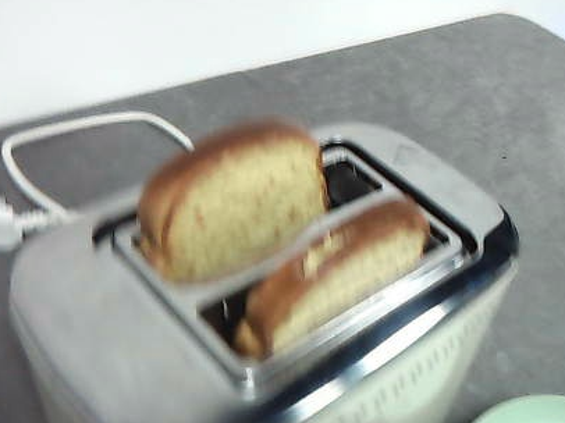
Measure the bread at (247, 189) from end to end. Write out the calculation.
True size ≈ 10.3 cm
Edge pixels: (142, 249), (319, 149)
Apparent size = √((319 − 142)² + (249 − 149)²) = 203 px
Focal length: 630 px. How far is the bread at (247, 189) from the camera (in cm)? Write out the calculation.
Distance from the camera = focal length × true size / apparent size = 630 × 10.3 / 203 = 32.0 cm
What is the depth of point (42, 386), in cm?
28.4
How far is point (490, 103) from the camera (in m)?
0.861
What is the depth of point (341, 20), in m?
0.862
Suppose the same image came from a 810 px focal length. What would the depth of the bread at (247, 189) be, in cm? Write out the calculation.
Distance from the camera = focal length × true size / apparent size = 810 × 10.3 / 203 = 41.1 cm
